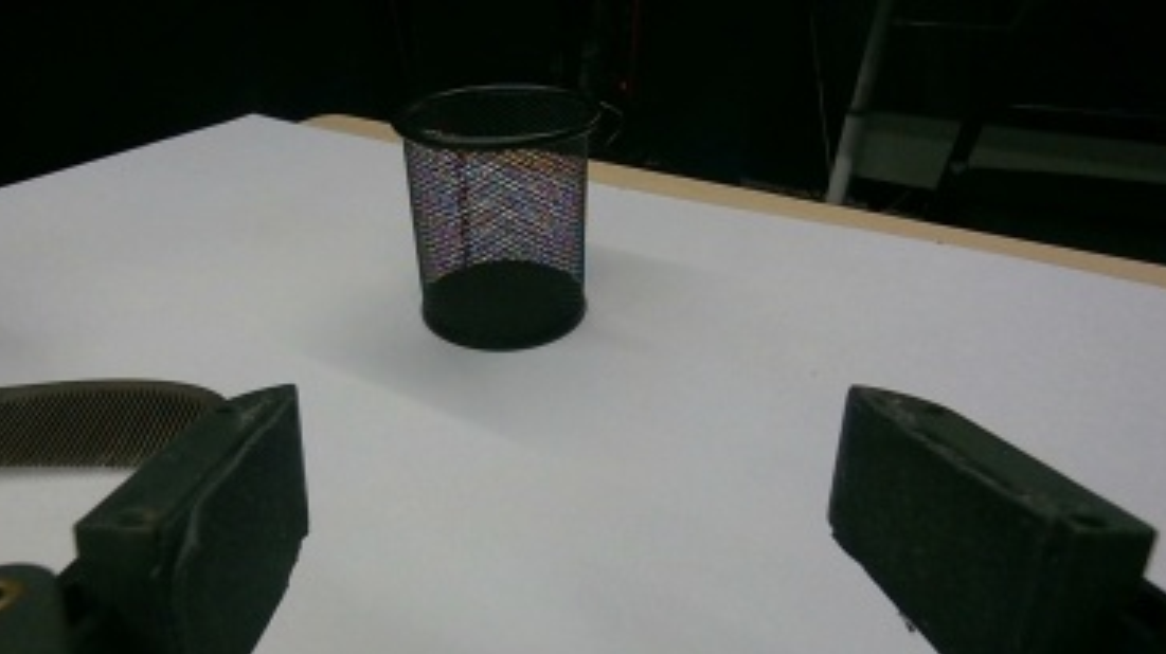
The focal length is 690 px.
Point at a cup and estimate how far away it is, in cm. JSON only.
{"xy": [500, 220], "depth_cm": 28.6}
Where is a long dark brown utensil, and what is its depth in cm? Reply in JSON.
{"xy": [68, 423], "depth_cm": 27.9}
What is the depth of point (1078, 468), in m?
0.251
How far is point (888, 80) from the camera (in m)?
1.425
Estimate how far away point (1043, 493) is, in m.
0.068
